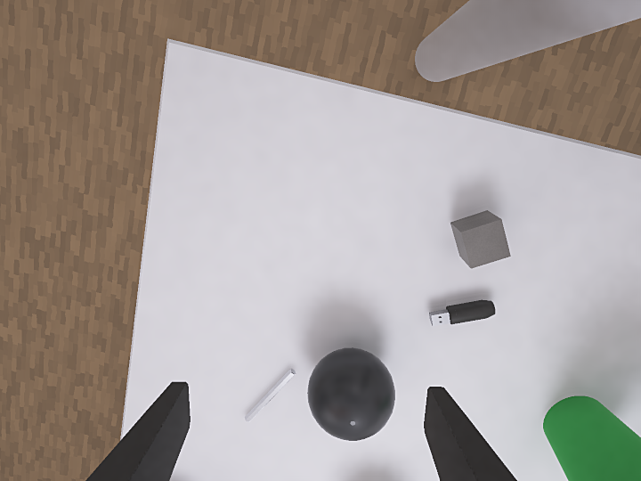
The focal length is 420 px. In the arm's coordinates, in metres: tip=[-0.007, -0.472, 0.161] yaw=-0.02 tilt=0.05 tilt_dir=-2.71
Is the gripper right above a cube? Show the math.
Cube: at (481, 239)
Where the gripper would land: (322, 246)
Gap right in the picture: about 0.094 m
Gap up in the picture: about 0.015 m
Picture right, in the arm's axes = (cos(yaw), sin(yaw)) = (cos(-0.02), sin(-0.02)) = (1.000, -0.020)
Picture up, in the arm's axes = (-sin(yaw), cos(yaw)) = (0.020, 1.000)
Move = gap right * picture right + gap up * picture up = 0.094 * (1.000, -0.020) + 0.015 * (0.020, 1.000) = (0.094, 0.013) m
New position = tip + move = (-0.007, -0.472) + (0.094, 0.013) = (0.087, -0.459) m
Length of the move = sqrt(0.094^2 + 0.013^2) = 0.095 m
Lined up (within 0.02 m)? 0.095 >= 0.02, so no
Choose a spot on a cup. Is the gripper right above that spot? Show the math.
Cup: at (592, 442)
Where the gripper would land: (322, 246)
Gap right in the picture: about 0.172 m
Gap up in the picture: about -0.107 m
Picture right, in the arm's axes = (cos(yaw), sin(yaw)) = (cos(-0.02), sin(-0.02)) = (1.000, -0.020)
Picture up, in the arm's axes = (-sin(yaw), cos(yaw)) = (0.020, 1.000)
Move = gap right * picture right + gap up * picture up = 0.172 * (1.000, -0.020) + (-0.107) * (0.020, 1.000) = (0.170, -0.110) m
New position = tip + move = (-0.007, -0.472) + (0.170, -0.110) = (0.163, -0.582) m
Length of the move = sqrt(0.170^2 + (-0.110)^2) = 0.202 m
Lined up (within 0.02 m)? 0.202 >= 0.02, so no
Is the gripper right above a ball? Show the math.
Ball: at (351, 394)
Where the gripper would land: (322, 246)
Gap right in the picture: about 0.020 m
Gap up in the picture: about -0.075 m
Picture right, in the arm's axes = (cos(yaw), sin(yaw)) = (cos(-0.02), sin(-0.02)) = (1.000, -0.020)
Picture up, in the arm's axes = (-sin(yaw), cos(yaw)) = (0.020, 1.000)
Move = gap right * picture right + gap up * picture up = 0.020 * (1.000, -0.020) + (-0.075) * (0.020, 1.000) = (0.018, -0.075) m
New position = tip + move = (-0.007, -0.472) + (0.018, -0.075) = (0.011, -0.547) m
Length of the move = sqrt(0.018^2 + (-0.075)^2) = 0.077 m
Lined up (within 0.02 m)? 0.077 >= 0.02, so no
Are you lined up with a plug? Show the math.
Plug: at (463, 313)
Where the gripper would land: (322, 246)
Gap right in the picture: about 0.094 m
Gap up in the picture: about -0.038 m
Picture right, in the arm's axes = (cos(yaw), sin(yaw)) = (cos(-0.02), sin(-0.02)) = (1.000, -0.020)
Picture up, in the arm's axes = (-sin(yaw), cos(yaw)) = (0.020, 1.000)
Move = gap right * picture right + gap up * picture up = 0.094 * (1.000, -0.020) + (-0.038) * (0.020, 1.000) = (0.093, -0.040) m
New position = tip + move = (-0.007, -0.472) + (0.093, -0.040) = (0.086, -0.512) m
Length of the move = sqrt(0.093^2 + (-0.040)^2) = 0.101 m
Lined up (within 0.02 m)? 0.101 >= 0.02, so no
